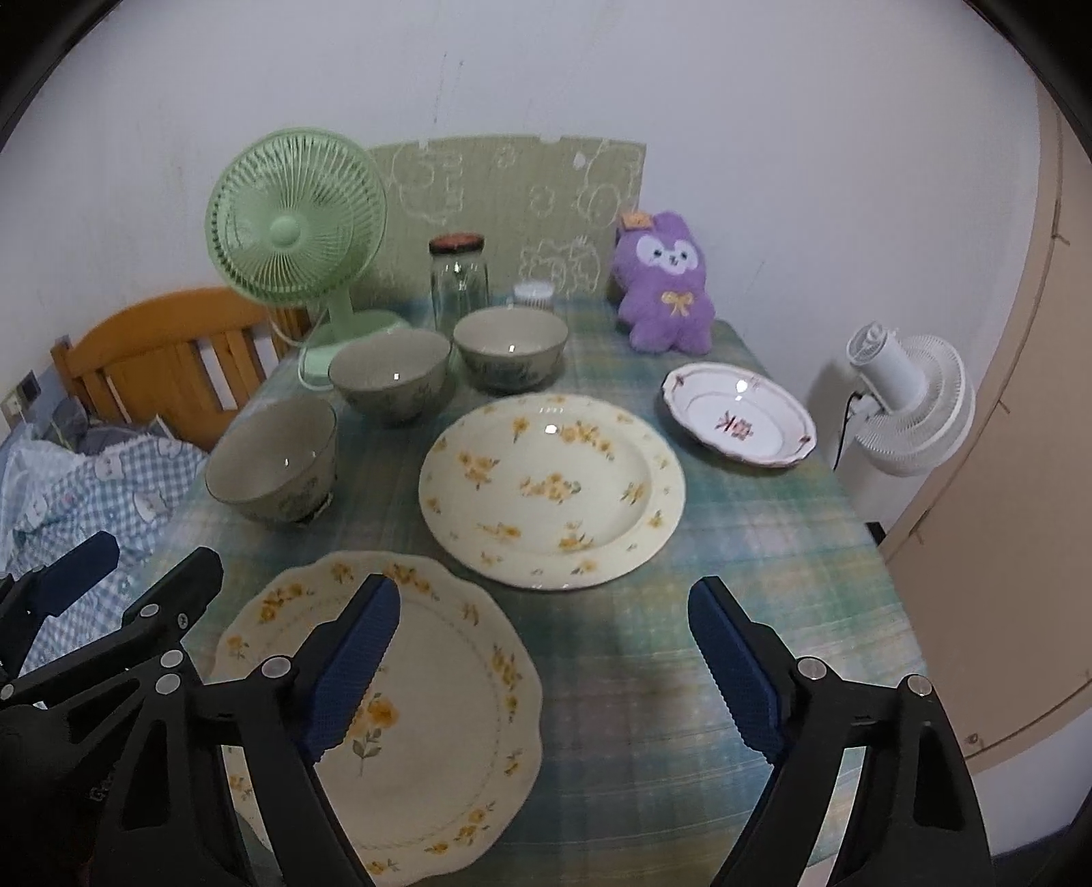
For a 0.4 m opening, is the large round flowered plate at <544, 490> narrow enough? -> Yes
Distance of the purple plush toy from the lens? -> 0.497 m
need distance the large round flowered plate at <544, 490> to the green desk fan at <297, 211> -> 0.372 m
